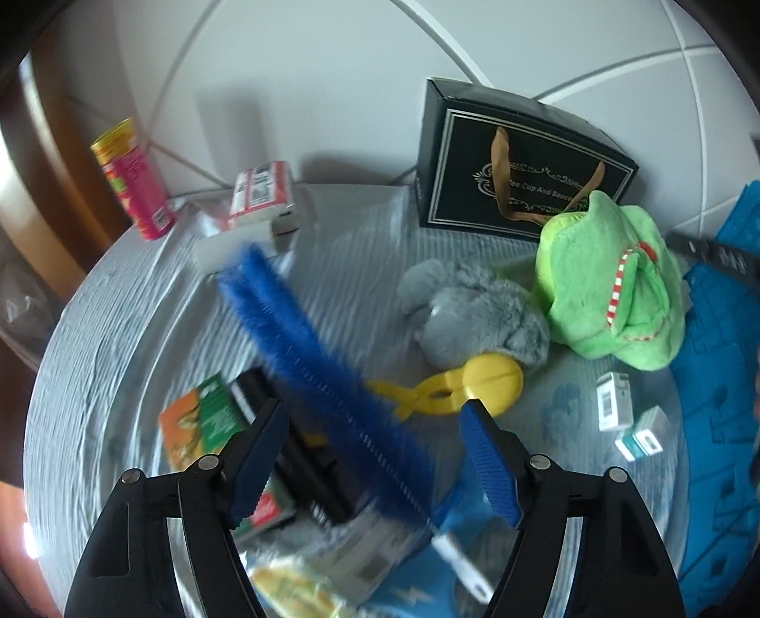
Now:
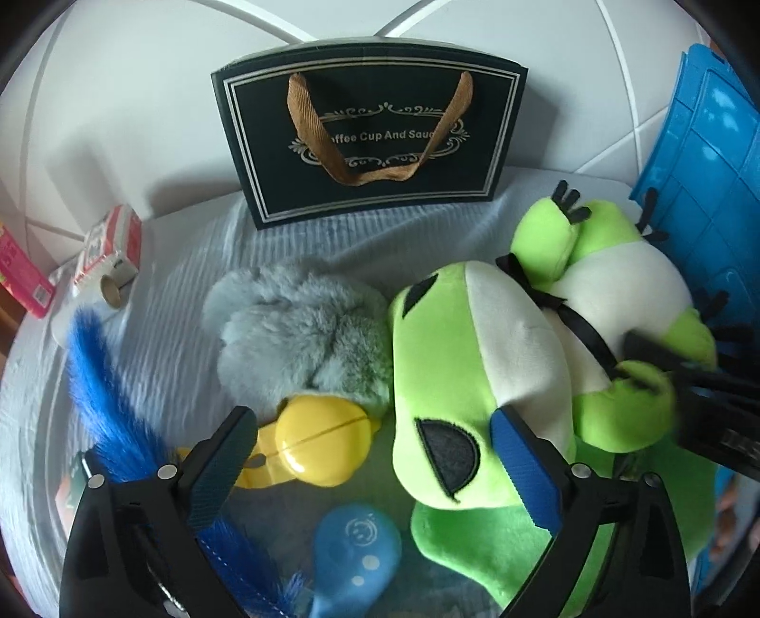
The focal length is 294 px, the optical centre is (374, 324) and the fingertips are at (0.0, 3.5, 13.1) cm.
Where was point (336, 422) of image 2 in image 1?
[508, 370]
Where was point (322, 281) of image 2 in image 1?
[507, 282]
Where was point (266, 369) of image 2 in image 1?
[483, 327]
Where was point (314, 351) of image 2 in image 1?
[514, 321]
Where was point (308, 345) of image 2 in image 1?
[511, 317]
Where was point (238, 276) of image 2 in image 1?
[441, 263]
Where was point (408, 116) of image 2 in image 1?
[556, 181]
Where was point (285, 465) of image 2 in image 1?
[465, 397]
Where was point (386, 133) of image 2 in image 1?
[539, 188]
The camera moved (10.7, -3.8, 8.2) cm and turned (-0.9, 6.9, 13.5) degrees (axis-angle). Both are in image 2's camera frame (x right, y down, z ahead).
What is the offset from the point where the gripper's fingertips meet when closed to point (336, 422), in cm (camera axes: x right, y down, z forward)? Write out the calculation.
In image 1: (508, 370)
Lens distortion: too large to triangulate
Depth ≈ 14.1 cm
Right of the camera ≈ -1.9 cm
Down from the camera ≈ 4.9 cm
From the fingertips = (right, down, depth) - fingertips = (-1.9, 4.9, 14.1) - (0.0, 3.5, 13.1) = (-1.9, 1.4, 1.0) cm
Is that point where the fingertips would close? maybe
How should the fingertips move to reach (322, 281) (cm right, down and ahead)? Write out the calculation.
In image 1: (507, 282)
Lens distortion: too large to triangulate
Depth ≈ 16.6 cm
Right of the camera = (x - centre x) * depth / focal length = (322 - 374) * 16.6 / 294 = -2.9 cm
Down from the camera = (y - centre y) * depth / focal length = (281 - 324) * 16.6 / 294 = -2.4 cm
From the fingertips = (right, down, depth) - fingertips = (-2.9, -2.4, 16.6) - (0.0, 3.5, 13.1) = (-2.9, -5.9, 3.5) cm
Is that point where the fingertips would close? no
